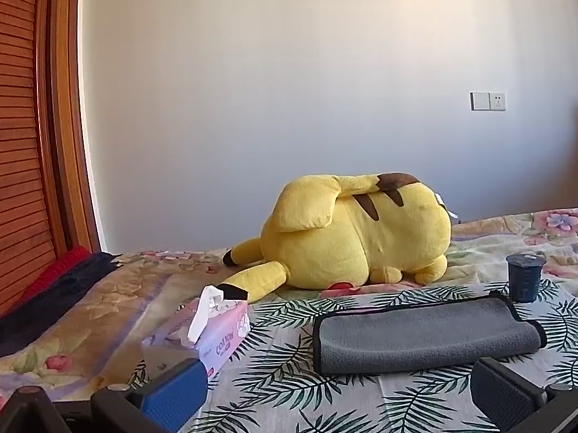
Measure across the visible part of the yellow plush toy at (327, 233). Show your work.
Physical size: about 46.2 cm
Opposite edges: (244, 242), (450, 221)
Size in pixels = sqrt((450 - 244)^2 + (242 - 221)^2) = 207 px
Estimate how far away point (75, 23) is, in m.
1.419
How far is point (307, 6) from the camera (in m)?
1.539
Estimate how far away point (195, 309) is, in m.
0.484
